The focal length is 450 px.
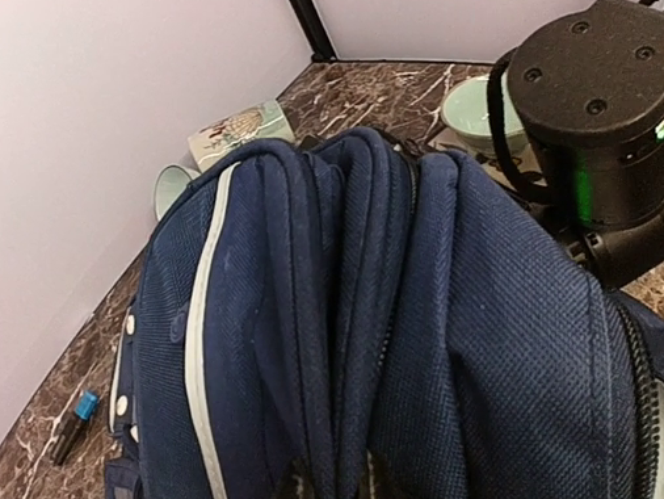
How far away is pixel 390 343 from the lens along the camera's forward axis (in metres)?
0.10

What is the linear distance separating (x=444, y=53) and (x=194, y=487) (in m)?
0.78

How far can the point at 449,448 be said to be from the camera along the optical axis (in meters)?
0.08

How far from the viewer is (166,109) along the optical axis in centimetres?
65.0

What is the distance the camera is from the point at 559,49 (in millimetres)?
124

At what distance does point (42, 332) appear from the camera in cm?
56.5

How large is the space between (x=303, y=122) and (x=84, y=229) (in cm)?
37.6

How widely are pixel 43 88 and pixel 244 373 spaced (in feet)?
1.95

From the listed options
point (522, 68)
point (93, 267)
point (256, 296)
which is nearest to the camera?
point (256, 296)

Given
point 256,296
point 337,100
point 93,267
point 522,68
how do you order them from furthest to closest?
point 337,100
point 93,267
point 522,68
point 256,296

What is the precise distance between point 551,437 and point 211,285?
8.2cm

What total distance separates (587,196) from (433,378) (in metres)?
0.09

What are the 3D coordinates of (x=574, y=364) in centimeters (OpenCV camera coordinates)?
(4.6, 2.2, 7.6)

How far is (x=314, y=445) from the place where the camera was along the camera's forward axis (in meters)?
0.08

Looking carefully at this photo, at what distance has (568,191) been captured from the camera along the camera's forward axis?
134 millimetres

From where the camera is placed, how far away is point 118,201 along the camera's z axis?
24.63 inches

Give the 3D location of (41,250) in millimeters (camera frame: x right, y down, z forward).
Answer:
(-411, 4, 546)

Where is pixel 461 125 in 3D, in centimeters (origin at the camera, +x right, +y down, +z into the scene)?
(13.7, -13.0, 45.0)

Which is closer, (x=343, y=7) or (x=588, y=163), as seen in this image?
(x=588, y=163)

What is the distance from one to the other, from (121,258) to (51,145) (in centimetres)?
20.7

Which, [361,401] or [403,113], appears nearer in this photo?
[361,401]

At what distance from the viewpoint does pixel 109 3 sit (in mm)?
529

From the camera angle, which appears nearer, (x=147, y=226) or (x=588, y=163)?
(x=588, y=163)
